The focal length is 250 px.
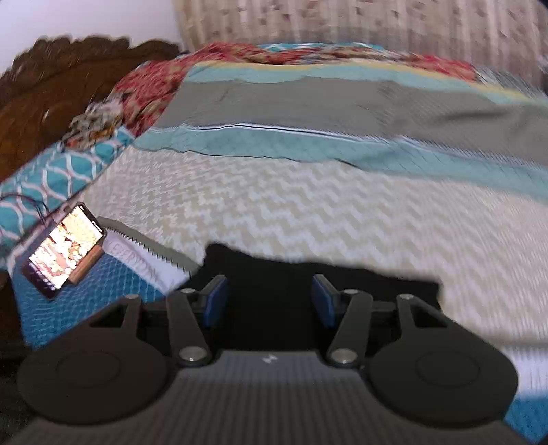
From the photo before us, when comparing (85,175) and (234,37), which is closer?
(85,175)

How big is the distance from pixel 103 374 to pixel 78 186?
0.652 metres

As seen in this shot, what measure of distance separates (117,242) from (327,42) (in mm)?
1137

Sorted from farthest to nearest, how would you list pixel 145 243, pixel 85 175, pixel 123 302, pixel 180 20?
pixel 180 20
pixel 85 175
pixel 145 243
pixel 123 302

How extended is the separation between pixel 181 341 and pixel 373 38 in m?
1.214

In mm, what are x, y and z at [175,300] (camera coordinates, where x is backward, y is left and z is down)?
(-85, 35, 28)

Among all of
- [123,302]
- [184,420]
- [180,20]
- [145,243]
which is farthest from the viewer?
[180,20]

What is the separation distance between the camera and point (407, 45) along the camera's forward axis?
2.520 ft

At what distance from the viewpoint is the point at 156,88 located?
25.71 inches

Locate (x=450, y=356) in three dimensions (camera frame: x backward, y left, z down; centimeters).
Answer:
(-4.8, -4.6, 3.4)

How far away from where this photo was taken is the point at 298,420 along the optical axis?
1.46 inches

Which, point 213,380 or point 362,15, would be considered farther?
point 362,15

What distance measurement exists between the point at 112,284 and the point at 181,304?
0.230 m

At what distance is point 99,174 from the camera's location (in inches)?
20.84

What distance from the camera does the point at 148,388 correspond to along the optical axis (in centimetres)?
4.2

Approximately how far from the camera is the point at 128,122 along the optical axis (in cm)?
64.0

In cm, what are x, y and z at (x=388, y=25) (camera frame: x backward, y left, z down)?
(-74.0, -48.6, -83.6)

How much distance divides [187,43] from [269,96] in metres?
1.113

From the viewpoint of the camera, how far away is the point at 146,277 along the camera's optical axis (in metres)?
0.252

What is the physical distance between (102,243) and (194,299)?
0.308 m

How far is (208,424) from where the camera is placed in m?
0.035

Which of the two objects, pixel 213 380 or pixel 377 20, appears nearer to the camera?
pixel 213 380

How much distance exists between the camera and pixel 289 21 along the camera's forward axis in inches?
35.28
